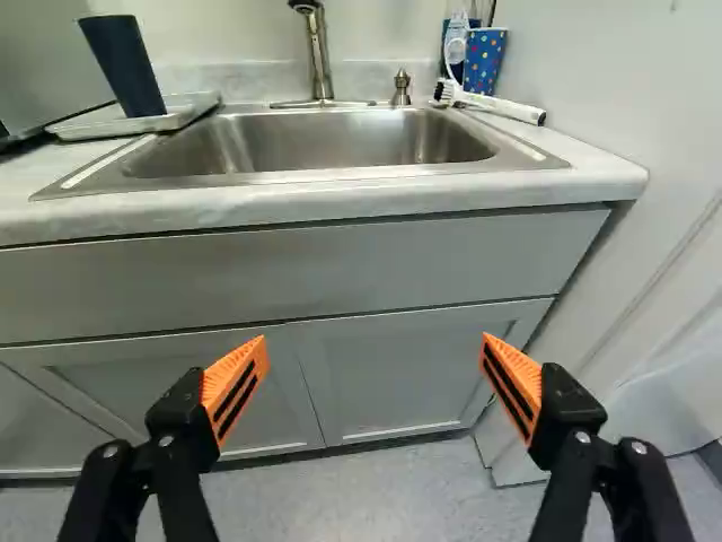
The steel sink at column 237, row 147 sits 63.9 centimetres from the camera.
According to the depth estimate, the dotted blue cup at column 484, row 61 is 63.3 centimetres from the camera.
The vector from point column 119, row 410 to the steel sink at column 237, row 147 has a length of 64.5 centimetres.
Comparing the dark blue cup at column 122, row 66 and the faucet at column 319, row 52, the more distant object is the faucet.
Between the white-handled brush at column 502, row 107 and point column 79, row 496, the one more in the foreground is point column 79, row 496.
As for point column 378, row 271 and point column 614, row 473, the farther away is point column 378, row 271.
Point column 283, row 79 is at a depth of 69.8 centimetres.
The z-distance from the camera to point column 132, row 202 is 28.1 centimetres.
